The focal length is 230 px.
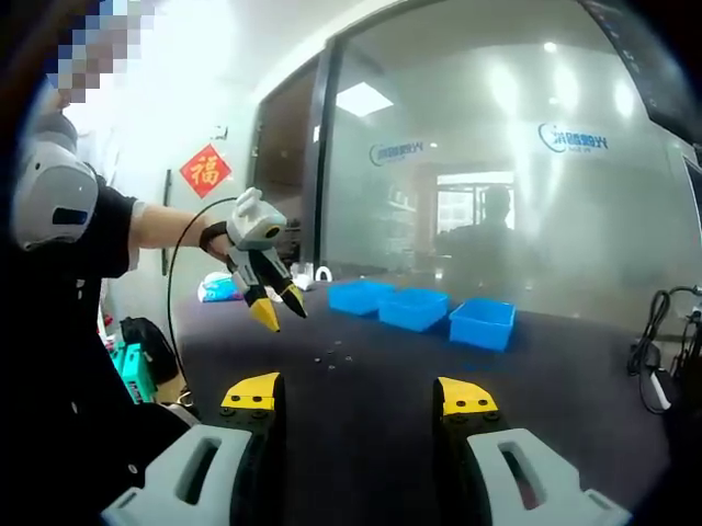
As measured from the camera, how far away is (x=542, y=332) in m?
0.389

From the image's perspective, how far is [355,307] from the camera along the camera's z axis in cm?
55.3

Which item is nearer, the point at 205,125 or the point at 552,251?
the point at 552,251

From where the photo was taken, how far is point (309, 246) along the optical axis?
1.083 meters

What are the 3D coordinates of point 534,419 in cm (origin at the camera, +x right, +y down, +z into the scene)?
(18.4, 16.0, 15.9)

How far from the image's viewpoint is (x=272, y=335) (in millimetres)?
398

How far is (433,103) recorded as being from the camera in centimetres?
66.0

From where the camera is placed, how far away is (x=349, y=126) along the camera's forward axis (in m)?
0.930

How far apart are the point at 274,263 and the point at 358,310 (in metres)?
0.263

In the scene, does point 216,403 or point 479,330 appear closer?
point 216,403

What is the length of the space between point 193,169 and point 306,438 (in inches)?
75.74

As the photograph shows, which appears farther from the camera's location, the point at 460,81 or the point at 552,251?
the point at 460,81

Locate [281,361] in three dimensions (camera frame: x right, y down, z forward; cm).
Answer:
(-12.1, 13.4, 31.1)

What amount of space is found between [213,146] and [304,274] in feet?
4.919

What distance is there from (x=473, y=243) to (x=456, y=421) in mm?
672

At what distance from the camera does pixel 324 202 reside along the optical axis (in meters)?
1.066

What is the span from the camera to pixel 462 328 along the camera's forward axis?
0.382 meters

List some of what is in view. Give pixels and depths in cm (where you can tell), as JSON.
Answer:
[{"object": "red paper decoration", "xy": [205, 171], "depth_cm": 137.3}, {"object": "frosted glass wall", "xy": [494, 164]}]
